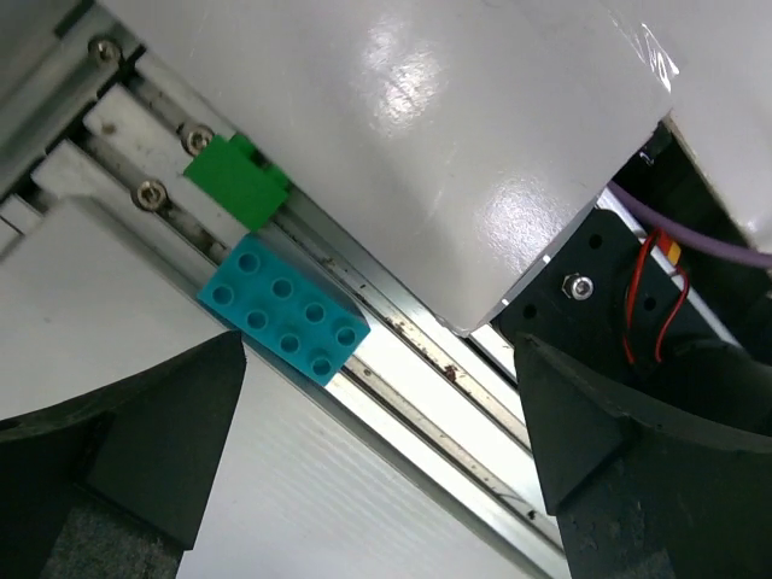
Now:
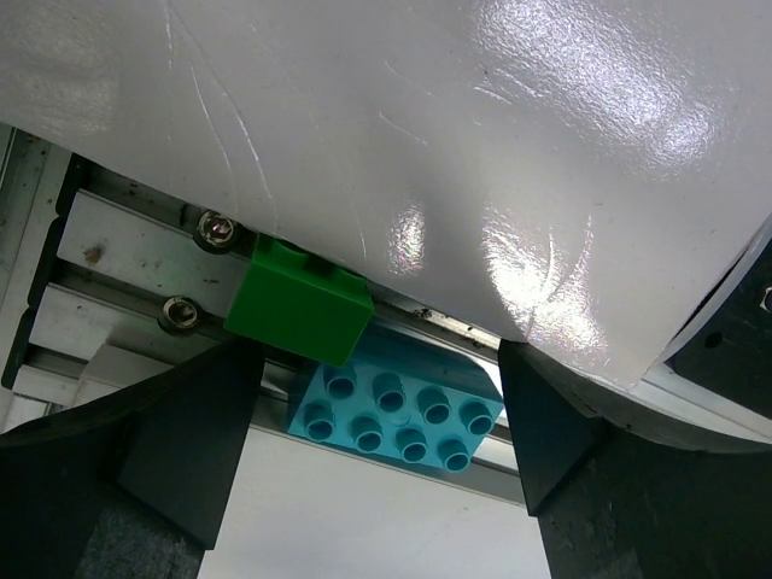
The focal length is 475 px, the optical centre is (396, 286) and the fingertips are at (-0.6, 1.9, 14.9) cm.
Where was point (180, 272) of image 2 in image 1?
[162, 161]
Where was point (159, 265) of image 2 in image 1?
[150, 152]
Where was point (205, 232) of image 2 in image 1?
[191, 142]
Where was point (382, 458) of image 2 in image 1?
[259, 346]
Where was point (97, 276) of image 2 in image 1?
[103, 145]
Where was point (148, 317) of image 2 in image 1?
[126, 188]
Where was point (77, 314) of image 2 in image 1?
[76, 168]
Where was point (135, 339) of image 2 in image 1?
[109, 201]
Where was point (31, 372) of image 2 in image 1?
[20, 202]
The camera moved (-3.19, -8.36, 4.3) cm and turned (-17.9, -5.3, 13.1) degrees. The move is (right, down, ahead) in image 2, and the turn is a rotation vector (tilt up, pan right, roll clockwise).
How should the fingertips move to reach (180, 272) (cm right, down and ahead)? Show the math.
In image 1: (162, 161)
Lens distortion: small
With the camera's turn undone = (162, 161) rotated by (17.9, 5.3, -13.1) degrees = (149, 54)
Disparity in y = 54 - 272 = -218 px
Pixels from centre = 54 - 286 = -232 px
Depth = (focal length * move down - pixels from centre * move ahead) / disparity = (475 * (-8.36) - (-232) * 4.3) / (-218) = (-3971 - (-997.6)) / (-218) = -2973.4 / (-218) = 13.6 cm
Right of the camera = (x - centre x) * depth / focal length = (180 - 396) * 13.6 / 475 = -6.2 cm
Down from the camera = (y - centre y) * depth / focal length = (272 - 286) * 13.6 / 475 = -0.4 cm
Offset = (right, down, depth) - fingertips = (-6.2, -0.4, 13.6) - (-0.6, 1.9, 14.9) = (-5.6, -2.3, -1.3) cm
Between the fingers? no
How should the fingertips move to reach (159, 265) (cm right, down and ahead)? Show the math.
In image 1: (150, 152)
Lens distortion: small
With the camera's turn undone = (150, 152) rotated by (17.9, 5.3, -13.1) degrees = (133, 47)
Disparity in y = 47 - 265 = -218 px
Pixels from centre = 47 - 286 = -239 px
Depth = (focal length * move down - pixels from centre * move ahead) / disparity = (475 * (-8.36) - (-239) * 4.3) / (-218) = (-3971 - (-1027.7)) / (-218) = -2943.3 / (-218) = 13.5 cm
Right of the camera = (x - centre x) * depth / focal length = (159 - 396) * 13.5 / 475 = -6.7 cm
Down from the camera = (y - centre y) * depth / focal length = (265 - 286) * 13.5 / 475 = -0.6 cm
Offset = (right, down, depth) - fingertips = (-6.7, -0.6, 13.5) - (-0.6, 1.9, 14.9) = (-6.1, -2.5, -1.4) cm
Between the fingers? no
